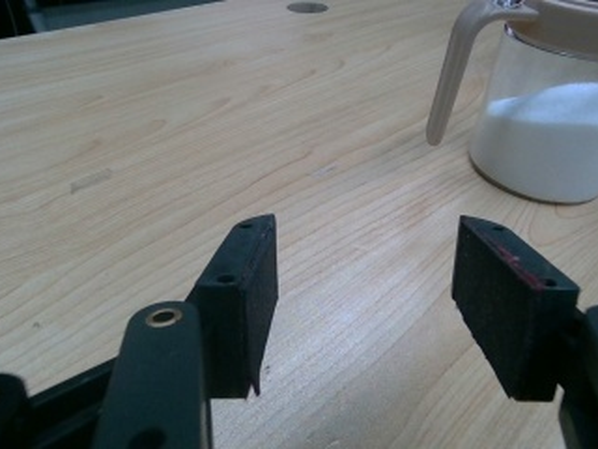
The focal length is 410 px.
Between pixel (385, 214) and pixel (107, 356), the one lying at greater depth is pixel (385, 214).
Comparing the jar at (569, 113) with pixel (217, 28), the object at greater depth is pixel (217, 28).
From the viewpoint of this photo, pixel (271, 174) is 22.9 cm away.
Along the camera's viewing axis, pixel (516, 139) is 19.7 cm out.
